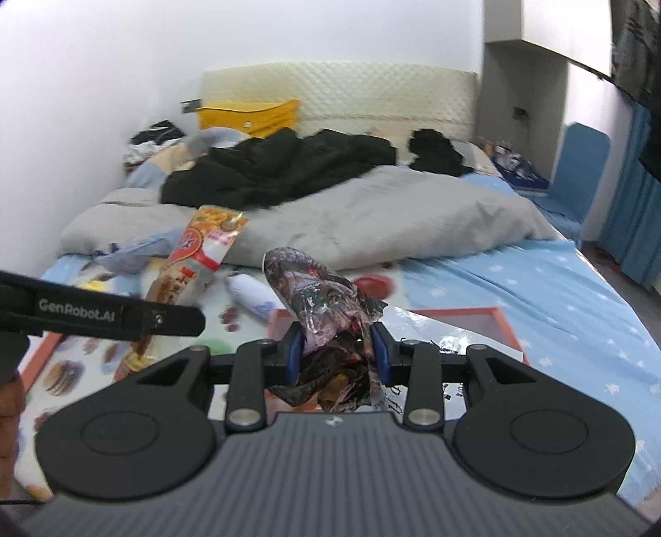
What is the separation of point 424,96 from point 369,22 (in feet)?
2.00

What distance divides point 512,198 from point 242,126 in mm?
1528

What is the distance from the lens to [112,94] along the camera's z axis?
4.209ft

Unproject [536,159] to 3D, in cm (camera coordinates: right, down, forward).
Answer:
(132.0, -64.1, 164.5)

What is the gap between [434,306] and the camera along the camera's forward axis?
1.932 feet

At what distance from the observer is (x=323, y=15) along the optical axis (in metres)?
1.49

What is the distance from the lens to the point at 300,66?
162.6cm

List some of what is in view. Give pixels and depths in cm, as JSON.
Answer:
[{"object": "dark crinkled snack packet", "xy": [326, 306], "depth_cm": 13.3}]

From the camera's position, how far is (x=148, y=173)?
117.5cm

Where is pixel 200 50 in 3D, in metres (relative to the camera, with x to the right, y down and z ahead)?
(-0.926, -1.404, 1.585)

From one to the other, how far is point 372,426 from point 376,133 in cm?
192.8

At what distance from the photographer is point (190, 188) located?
80.9 centimetres

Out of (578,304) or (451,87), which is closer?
(578,304)

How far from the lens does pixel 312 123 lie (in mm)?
1778

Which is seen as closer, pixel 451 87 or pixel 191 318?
pixel 191 318

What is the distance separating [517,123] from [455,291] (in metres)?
1.78

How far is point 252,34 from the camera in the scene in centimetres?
155.1
